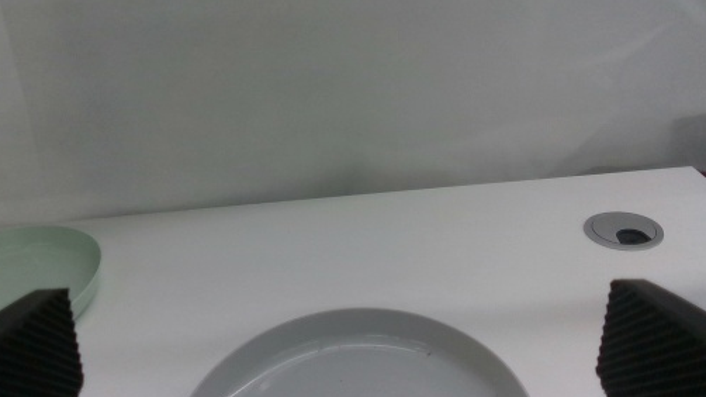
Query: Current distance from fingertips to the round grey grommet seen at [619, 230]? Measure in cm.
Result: 44.9 cm
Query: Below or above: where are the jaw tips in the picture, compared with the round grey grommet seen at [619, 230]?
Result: below
